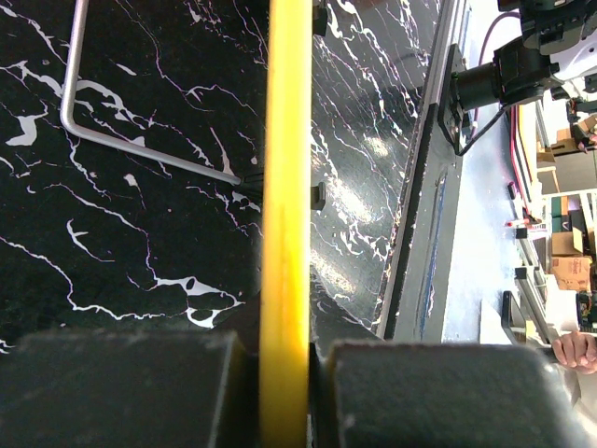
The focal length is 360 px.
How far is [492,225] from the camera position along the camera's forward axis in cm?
72.1

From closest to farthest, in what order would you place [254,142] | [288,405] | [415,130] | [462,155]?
[288,405] < [254,142] < [415,130] < [462,155]

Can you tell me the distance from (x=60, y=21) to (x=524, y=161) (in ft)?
3.504

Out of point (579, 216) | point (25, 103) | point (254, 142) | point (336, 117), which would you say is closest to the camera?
point (25, 103)

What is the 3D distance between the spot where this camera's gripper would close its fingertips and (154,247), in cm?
9.0

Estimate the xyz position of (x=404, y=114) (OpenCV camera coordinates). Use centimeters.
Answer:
(13.2, -14.3, 45.8)

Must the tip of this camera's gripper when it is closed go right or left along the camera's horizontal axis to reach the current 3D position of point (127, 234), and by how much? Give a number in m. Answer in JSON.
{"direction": "left", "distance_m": 0.086}

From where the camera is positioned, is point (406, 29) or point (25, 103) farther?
point (406, 29)

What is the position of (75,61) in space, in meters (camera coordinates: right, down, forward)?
(-0.109, -0.080, 0.174)

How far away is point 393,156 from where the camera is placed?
1.392 feet

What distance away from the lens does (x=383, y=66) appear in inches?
16.87

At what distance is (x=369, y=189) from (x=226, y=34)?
0.200 metres

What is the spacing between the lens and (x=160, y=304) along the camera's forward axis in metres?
0.195

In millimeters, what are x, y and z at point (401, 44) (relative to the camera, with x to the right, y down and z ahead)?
(133, -240, 473)

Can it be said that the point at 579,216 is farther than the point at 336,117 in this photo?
Yes

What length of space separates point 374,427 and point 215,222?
0.661 ft

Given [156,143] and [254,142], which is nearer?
[156,143]

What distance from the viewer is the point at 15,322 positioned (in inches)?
5.82

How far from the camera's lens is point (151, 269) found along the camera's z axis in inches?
7.61

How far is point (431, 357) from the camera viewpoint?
34 millimetres

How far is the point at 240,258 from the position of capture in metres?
0.239

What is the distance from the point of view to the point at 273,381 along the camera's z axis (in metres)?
0.067

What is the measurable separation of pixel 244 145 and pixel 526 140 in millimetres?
1008

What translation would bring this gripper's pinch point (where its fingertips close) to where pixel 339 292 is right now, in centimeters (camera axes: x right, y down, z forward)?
(3.6, 3.8, 17.0)

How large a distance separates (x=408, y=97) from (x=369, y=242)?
0.225 m

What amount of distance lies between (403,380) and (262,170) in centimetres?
23.2

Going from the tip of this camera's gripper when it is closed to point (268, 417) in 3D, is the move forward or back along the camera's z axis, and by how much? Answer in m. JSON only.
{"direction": "back", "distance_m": 0.083}
